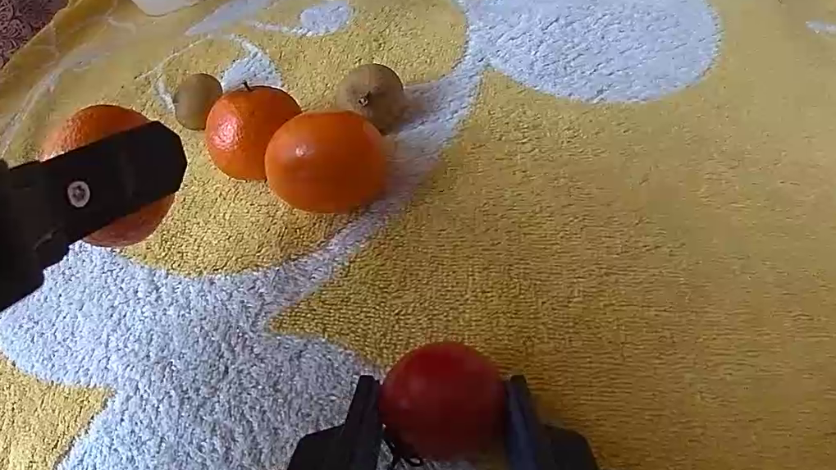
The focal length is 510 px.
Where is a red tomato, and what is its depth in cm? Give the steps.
Pixel: (445, 396)
Edge pixels: (379, 401), (504, 401)
Span in the image = 504 - 379 = 125 px
Physical span: about 2.9 cm
Depth = focal length * physical span / span in the image = 510 * 2.9 / 125 = 11.8 cm
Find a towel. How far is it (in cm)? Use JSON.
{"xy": [746, 241], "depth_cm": 14.3}
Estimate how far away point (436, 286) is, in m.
0.152
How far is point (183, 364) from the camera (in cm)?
14.7
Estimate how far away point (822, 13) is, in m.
0.222
